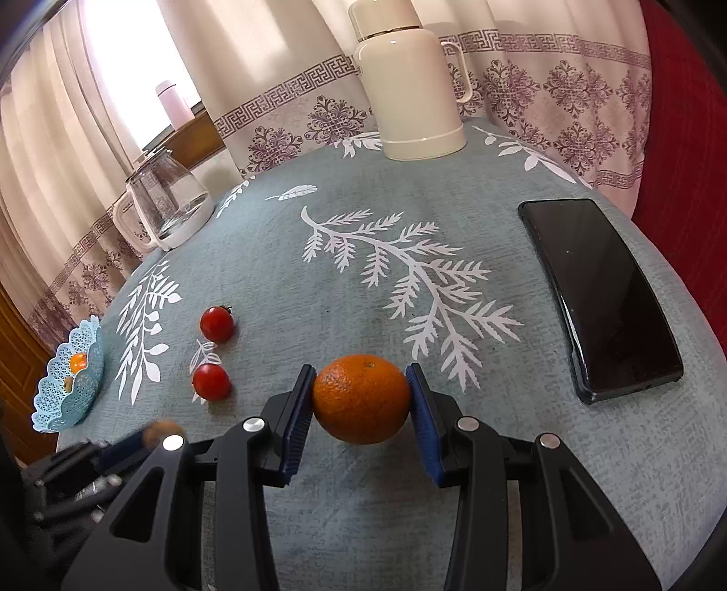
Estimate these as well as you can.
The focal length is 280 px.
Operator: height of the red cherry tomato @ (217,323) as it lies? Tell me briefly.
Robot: Its top is 2.2 cm up.
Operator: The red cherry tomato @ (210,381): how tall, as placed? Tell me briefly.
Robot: Its top is 2.1 cm up.
